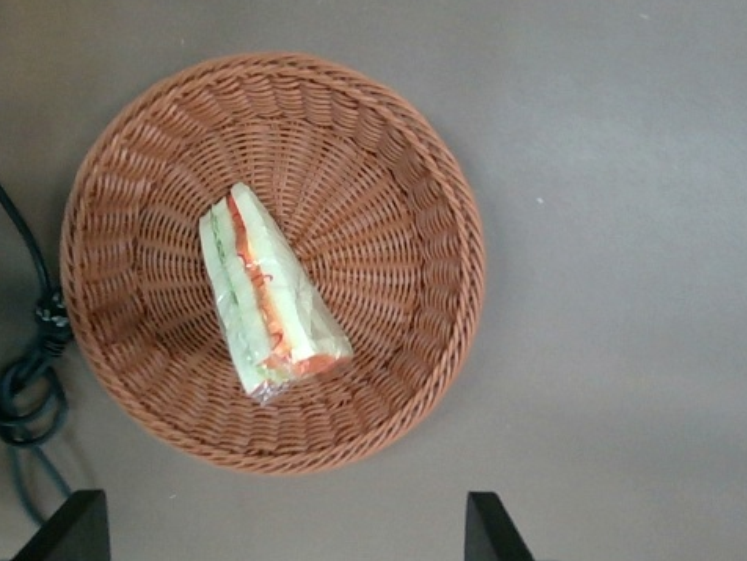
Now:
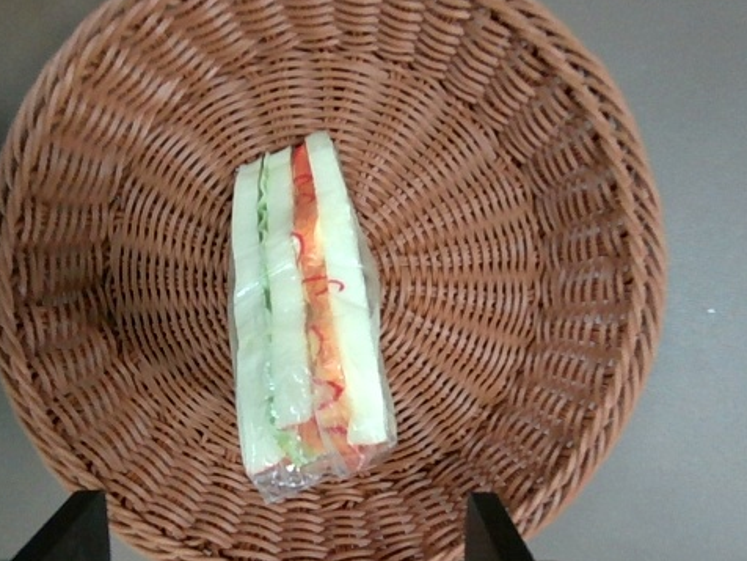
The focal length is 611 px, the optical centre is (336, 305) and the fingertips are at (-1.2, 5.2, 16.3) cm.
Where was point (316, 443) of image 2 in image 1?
[282, 368]
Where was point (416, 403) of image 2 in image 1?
[363, 325]
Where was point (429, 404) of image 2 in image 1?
[371, 324]
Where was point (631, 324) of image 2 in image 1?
[464, 271]
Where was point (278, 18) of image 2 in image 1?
[189, 120]
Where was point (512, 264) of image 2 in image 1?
[395, 217]
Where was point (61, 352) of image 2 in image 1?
[136, 366]
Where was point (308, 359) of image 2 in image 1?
[262, 324]
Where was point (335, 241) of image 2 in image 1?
[261, 251]
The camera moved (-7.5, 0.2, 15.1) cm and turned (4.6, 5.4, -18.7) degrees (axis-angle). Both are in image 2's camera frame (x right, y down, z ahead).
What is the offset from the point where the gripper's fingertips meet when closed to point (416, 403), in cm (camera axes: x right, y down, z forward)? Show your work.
In image 1: (363, 325)
Lens distortion: small
Without the rotation = (363, 325) rotated by (-4.6, -5.4, 18.7) degrees = (290, 372)
Disparity in x = 290 − 416 = -126 px
Pixels from centre = 290 − 336 = -46 px
Depth = (focal length × move right − pixels from centre × move ahead) / disparity = (611 × (-7.5) − (-46) × 15.1) / (-126) = (-4582.5 − (-694.6)) / (-126) = -3887.9 / (-126) = 30.9 cm
Right of the camera = (x − centre x) × depth / focal length = (416 − 336) × 30.9 / 611 = 4.0 cm
Down from the camera = (y − centre y) × depth / focal length = (403 − 305) × 30.9 / 611 = 5.0 cm
Offset = (right, down, depth) − fingertips = (4.0, 5.0, 30.9) − (-1.2, 5.2, 16.3) = (5.2, -0.2, 14.6) cm
Between the fingers? no
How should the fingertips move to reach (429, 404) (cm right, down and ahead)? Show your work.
In image 1: (371, 324)
Lens distortion: small
Without the rotation = (371, 324) rotated by (-4.6, -5.4, 18.7) degrees = (298, 373)
Disparity in x = 298 − 429 = -131 px
Pixels from centre = 298 − 336 = -38 px
Depth = (focal length × move right − pixels from centre × move ahead) / disparity = (611 × (-7.5) − (-38) × 15.1) / (-131) = (-4582.5 − (-573.8)) / (-131) = -4008.7 / (-131) = 30.6 cm
Right of the camera = (x − centre x) × depth / focal length = (429 − 336) × 30.6 / 611 = 4.7 cm
Down from the camera = (y − centre y) × depth / focal length = (404 − 305) × 30.6 / 611 = 5.0 cm
Offset = (right, down, depth) − fingertips = (4.7, 5.0, 30.6) − (-1.2, 5.2, 16.3) = (5.9, -0.2, 14.3) cm
Between the fingers? no
